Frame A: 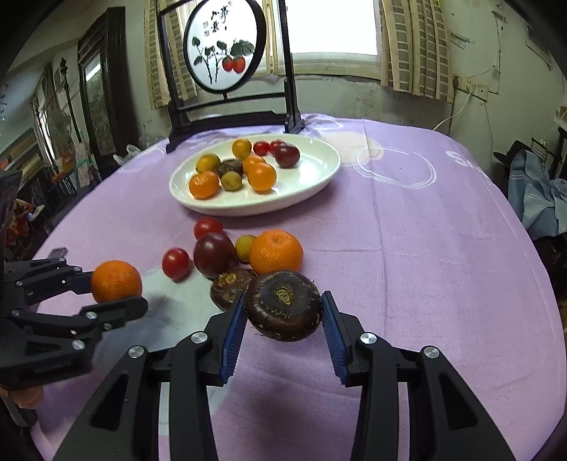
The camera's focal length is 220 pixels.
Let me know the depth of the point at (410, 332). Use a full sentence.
From the lens, the point at (410, 332) is about 13.8 cm away.
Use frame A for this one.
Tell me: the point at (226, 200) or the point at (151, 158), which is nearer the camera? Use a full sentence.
Comparing the point at (226, 200) and the point at (151, 158), the smaller distance from the camera belongs to the point at (226, 200).
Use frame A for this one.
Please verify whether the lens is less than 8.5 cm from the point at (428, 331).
no
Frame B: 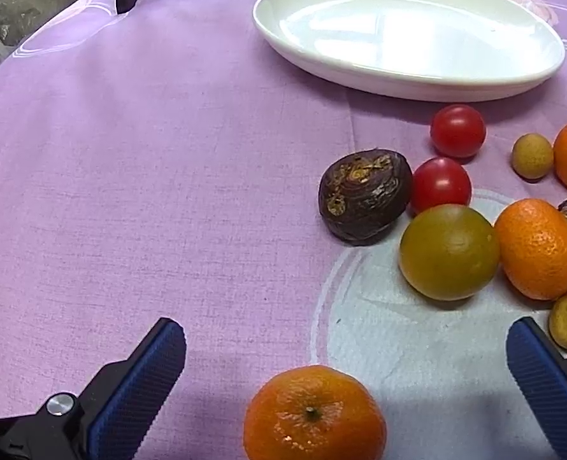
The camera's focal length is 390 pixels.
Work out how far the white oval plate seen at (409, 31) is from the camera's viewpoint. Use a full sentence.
From the viewpoint of this photo, the white oval plate seen at (409, 31) is 29.6 cm away.
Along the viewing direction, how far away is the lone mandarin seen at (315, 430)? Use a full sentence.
The camera depth at the lone mandarin seen at (315, 430) is 9.7 cm.
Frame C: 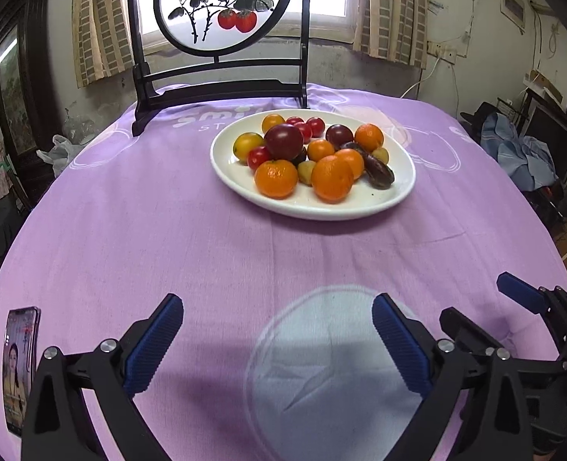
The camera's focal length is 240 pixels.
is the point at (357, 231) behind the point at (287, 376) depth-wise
yes
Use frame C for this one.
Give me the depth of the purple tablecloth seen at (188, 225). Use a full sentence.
From where the picture was taken, the purple tablecloth seen at (188, 225) is about 22.6 cm away.
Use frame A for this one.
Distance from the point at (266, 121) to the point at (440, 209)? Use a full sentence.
distance from the point at (440, 209) to the point at (266, 121) is roughly 42.2 cm
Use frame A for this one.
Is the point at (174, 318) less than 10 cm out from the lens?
no
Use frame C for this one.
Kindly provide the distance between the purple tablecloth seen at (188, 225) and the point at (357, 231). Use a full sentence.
The distance from the purple tablecloth seen at (188, 225) to the point at (357, 231) is 17.0 cm.
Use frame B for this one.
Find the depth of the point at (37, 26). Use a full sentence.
Relative to the camera, the point at (37, 26) sits at a depth of 107.1 cm.
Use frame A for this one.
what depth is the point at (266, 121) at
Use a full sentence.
The distance between the lens and the point at (266, 121) is 46.9 cm.
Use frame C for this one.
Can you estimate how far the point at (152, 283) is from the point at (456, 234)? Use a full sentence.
The point at (456, 234) and the point at (152, 283) sit about 32.9 cm from each other.
